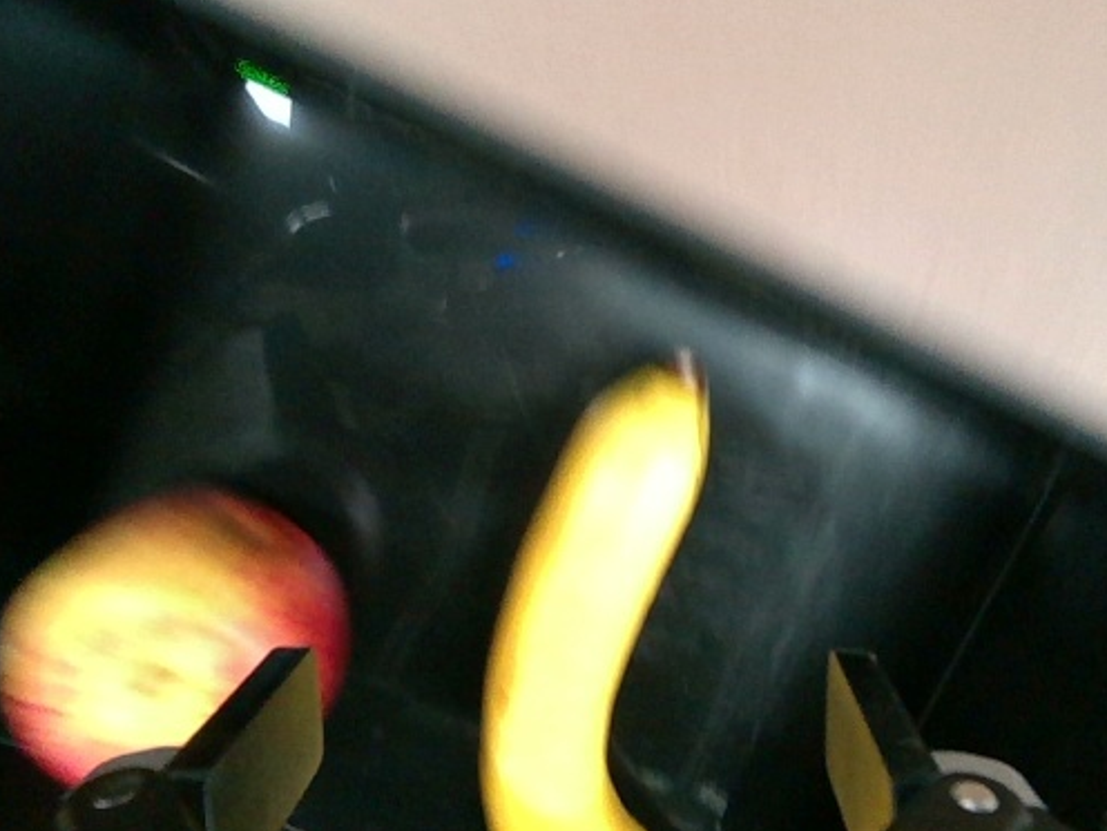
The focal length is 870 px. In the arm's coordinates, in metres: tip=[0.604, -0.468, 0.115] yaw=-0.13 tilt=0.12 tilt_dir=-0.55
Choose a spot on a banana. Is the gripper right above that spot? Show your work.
Banana: pixel (579, 653)
Where the gripper would land: (560, 568)
Error right in the image ≈ 0.004 m
Error up in the image ≈ -0.024 m
Image right, in the arm's axes = (cos(yaw), sin(yaw)) = (cos(-0.13), sin(-0.13)) = (0.992, -0.130)
Image up, in the arm's axes = (-sin(yaw), cos(yaw)) = (0.130, 0.992)
Move = error right · image right + error up · image up = 0.004 · (0.992, -0.130) + (-0.024) · (0.130, 0.992) = (0.001, -0.024) m
Goal = tip + move = (0.604, -0.468) + (0.001, -0.024) = (0.605, -0.492) m
Distance to move = √(0.001² + (-0.024)²) = 0.024 m
Lined up (within 0.02 m)? 0.024 ≥ 0.02, so no
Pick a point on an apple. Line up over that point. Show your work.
Apple: pixel (161, 631)
Where the gripper would land: (560, 568)
Error right in the image ≈ -0.095 m
Error up in the image ≈ -0.002 m
Image right, in the arm's axes = (cos(yaw), sin(yaw)) = (cos(-0.13), sin(-0.13)) = (0.992, -0.130)
Image up, in the arm's axes = (-sin(yaw), cos(yaw)) = (0.130, 0.992)
Move = error right · image right + error up · image up = -0.095 · (0.992, -0.130) + (-0.002) · (0.130, 0.992) = (-0.095, 0.010) m
Goal = tip + move = (0.604, -0.468) + (-0.095, 0.010) = (0.509, -0.458) m
Distance to move = √((-0.095)² + 0.010²) = 0.096 m
Lined up already (within 0.02 m)? 0.096 ≥ 0.02, so no
